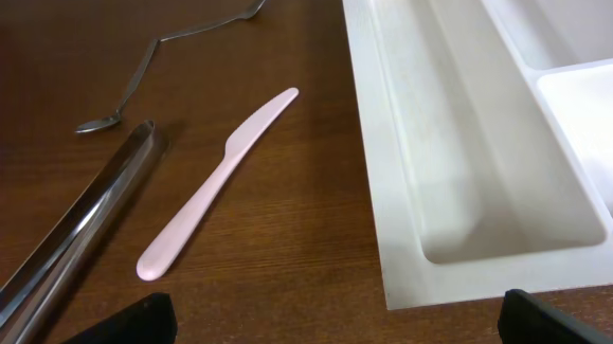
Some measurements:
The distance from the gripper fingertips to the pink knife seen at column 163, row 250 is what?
The pink knife is 16.7 centimetres away.
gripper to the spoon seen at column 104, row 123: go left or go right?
Left, I think.
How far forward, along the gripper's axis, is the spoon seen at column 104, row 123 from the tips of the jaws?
Close to 21.9 centimetres.
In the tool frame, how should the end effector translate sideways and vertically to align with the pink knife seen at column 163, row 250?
Move the gripper 11.2 centimetres left and 5.9 centimetres down.
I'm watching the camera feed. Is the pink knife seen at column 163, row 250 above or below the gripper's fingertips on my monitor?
In the image, the pink knife seen at column 163, row 250 is above the gripper's fingertips.
